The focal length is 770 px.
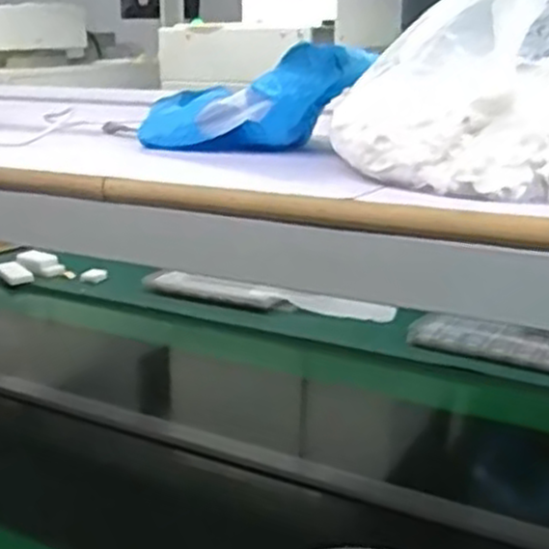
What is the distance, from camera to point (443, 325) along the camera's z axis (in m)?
1.565

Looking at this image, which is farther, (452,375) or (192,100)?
(452,375)

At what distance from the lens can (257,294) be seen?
1780mm

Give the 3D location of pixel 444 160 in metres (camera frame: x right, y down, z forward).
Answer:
(0.098, -0.066, 0.456)

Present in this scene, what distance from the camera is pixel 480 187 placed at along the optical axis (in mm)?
434

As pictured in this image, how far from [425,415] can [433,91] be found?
2220mm

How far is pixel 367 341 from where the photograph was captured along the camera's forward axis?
1.596m

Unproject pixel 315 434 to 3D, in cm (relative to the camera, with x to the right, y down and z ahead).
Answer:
(13.9, 55.4, 264.2)

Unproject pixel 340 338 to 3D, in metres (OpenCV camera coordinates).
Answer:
(0.138, 0.135, 1.634)

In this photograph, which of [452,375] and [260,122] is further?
[452,375]

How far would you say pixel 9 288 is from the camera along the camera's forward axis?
197.2 cm

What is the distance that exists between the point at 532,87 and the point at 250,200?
6.62 inches

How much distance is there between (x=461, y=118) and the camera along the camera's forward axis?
45.0cm

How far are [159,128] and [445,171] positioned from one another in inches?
12.08

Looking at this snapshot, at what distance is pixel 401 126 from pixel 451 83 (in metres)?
0.037

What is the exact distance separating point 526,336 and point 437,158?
1106 mm

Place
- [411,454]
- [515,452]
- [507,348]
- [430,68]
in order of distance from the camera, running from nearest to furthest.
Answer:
1. [430,68]
2. [507,348]
3. [515,452]
4. [411,454]

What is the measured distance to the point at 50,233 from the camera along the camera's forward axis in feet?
6.531

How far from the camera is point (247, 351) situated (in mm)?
1773

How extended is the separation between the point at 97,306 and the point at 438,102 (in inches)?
60.13

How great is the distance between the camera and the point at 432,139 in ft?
1.507

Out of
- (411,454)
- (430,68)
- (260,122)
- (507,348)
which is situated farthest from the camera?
(411,454)

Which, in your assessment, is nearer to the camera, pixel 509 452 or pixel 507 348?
pixel 507 348
